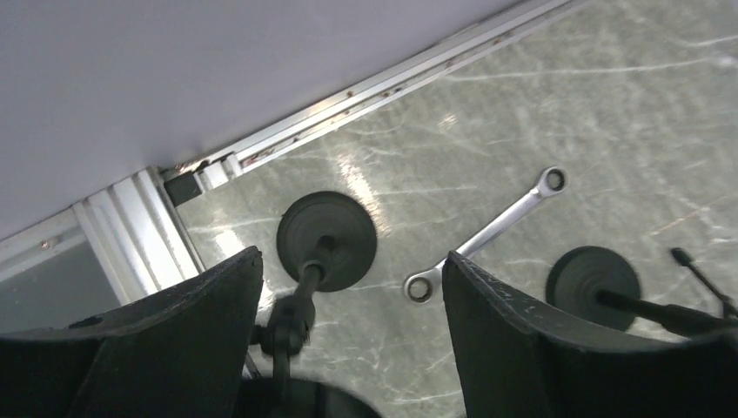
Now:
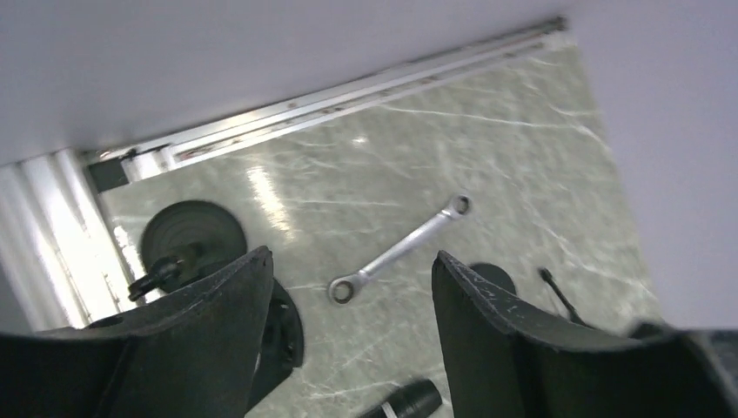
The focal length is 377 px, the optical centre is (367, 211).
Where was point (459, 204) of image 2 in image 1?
[551, 178]
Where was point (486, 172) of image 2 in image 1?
[585, 137]
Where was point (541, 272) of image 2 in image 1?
[675, 253]
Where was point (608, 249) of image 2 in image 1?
out of view
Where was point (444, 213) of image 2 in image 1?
[532, 192]
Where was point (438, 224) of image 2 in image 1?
[525, 205]
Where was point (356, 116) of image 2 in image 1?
[417, 94]
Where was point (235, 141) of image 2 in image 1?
[295, 140]
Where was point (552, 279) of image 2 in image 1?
[691, 260]
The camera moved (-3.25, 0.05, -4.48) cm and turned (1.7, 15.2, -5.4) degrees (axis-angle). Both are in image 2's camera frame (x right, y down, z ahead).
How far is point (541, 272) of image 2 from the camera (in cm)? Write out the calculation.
Match in image 1: (675, 253)
Lens distortion: small
Corrected for the turn = (675, 253) rotated by (-1.7, -15.2, 5.4) degrees = (532, 278)
Parallax in x = 532 - 541 = -9 px, too small to triangulate
Depth ≈ 56.4 cm
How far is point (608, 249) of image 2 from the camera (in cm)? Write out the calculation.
Match in image 1: out of view, so can't triangulate
Depth ≈ 61.0 cm
